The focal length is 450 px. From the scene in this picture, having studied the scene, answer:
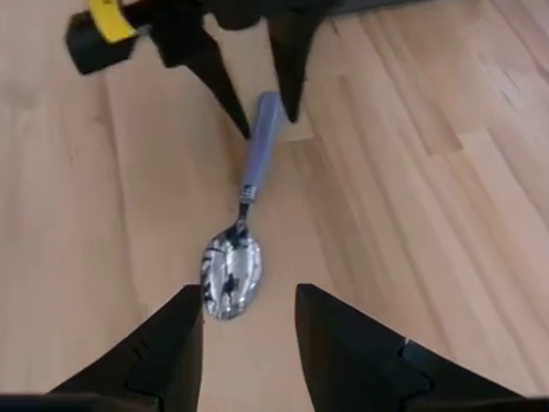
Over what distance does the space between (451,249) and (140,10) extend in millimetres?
224

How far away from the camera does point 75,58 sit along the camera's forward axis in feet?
0.68

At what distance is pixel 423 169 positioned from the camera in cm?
31.4

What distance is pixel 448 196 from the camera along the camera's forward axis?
0.31 m

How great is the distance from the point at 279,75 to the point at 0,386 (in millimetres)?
236

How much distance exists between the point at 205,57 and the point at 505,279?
0.703ft

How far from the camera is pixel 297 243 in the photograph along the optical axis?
0.909 ft

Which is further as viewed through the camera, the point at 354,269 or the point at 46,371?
the point at 354,269

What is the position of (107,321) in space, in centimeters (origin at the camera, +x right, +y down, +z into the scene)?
(-9.4, 6.5, 24.0)

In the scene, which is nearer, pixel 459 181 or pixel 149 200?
pixel 149 200

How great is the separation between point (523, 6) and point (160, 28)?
0.33m

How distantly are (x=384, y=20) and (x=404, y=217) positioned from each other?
0.18 m

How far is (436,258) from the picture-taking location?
283 mm

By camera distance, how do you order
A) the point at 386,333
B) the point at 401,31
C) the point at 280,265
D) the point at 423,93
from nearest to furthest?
1. the point at 386,333
2. the point at 280,265
3. the point at 423,93
4. the point at 401,31

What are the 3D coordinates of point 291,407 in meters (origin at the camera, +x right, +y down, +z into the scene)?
(0.009, 0.104, 0.232)

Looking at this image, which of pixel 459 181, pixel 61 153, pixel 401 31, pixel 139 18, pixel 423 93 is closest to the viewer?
pixel 139 18

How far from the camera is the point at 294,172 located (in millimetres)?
302

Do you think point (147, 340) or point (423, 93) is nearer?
point (147, 340)

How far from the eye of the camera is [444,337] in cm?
26.0

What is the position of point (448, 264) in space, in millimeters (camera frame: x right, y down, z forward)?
(102, 35, 282)

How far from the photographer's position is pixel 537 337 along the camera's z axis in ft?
0.88

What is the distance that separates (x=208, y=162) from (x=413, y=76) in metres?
0.17

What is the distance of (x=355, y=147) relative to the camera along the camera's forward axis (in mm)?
317
